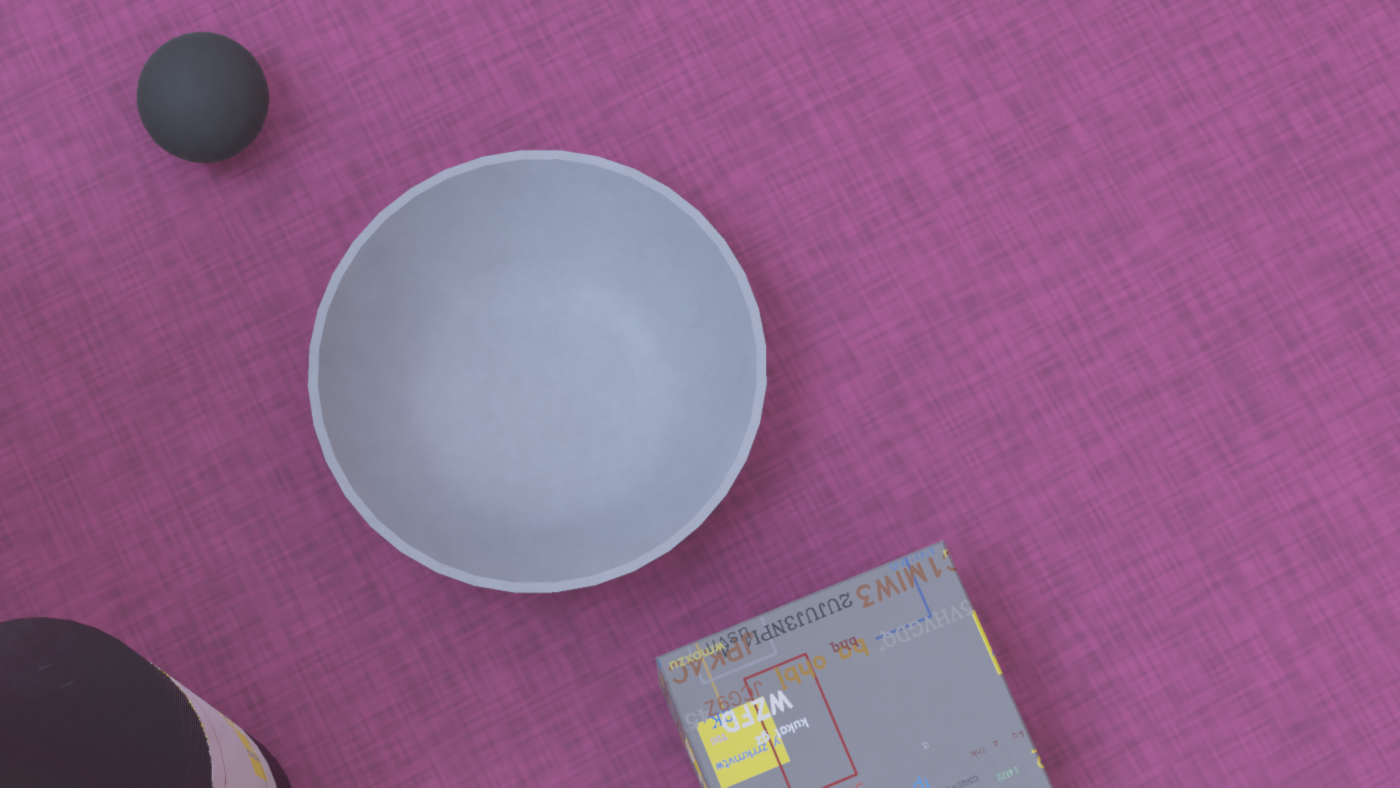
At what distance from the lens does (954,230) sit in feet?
2.839

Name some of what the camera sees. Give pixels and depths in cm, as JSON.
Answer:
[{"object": "ball", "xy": [202, 97], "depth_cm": 83.4}]

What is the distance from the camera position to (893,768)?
76.5 cm

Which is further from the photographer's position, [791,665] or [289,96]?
[289,96]

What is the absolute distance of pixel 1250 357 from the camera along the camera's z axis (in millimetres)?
854

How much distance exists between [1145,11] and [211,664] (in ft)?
1.243

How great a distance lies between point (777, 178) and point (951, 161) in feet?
0.192

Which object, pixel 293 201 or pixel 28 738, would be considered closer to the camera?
pixel 28 738

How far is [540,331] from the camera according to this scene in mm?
853

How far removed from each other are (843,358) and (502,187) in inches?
4.90

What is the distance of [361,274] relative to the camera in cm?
82.5

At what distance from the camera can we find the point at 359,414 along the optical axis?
82.5 centimetres

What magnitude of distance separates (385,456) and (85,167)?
14.9 centimetres

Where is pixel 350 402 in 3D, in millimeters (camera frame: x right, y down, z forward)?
(-110, 3, 823)

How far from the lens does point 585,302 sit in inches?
33.65

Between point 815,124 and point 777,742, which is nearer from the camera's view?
point 777,742

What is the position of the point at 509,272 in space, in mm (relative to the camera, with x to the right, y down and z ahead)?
(-62, -40, 854)

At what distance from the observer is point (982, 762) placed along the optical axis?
2.510ft
